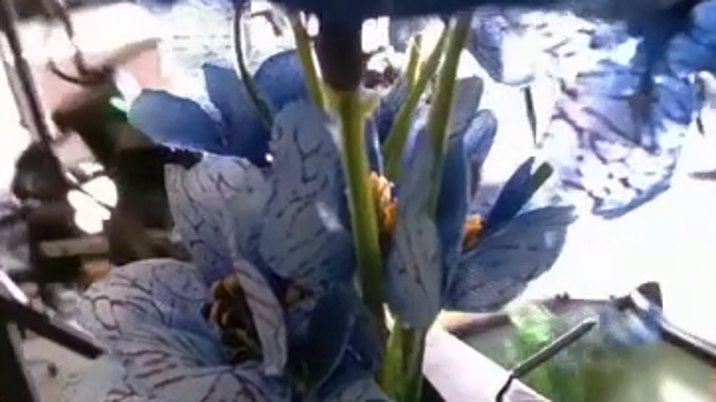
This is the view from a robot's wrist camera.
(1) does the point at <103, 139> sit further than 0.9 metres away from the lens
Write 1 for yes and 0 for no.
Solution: 0
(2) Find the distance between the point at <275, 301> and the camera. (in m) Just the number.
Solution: 0.088
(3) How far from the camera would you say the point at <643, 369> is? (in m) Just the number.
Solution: 0.717
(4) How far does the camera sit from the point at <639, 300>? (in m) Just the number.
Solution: 0.832
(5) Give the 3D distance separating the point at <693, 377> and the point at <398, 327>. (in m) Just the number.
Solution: 0.702
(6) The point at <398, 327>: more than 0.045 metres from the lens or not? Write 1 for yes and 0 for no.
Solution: 1
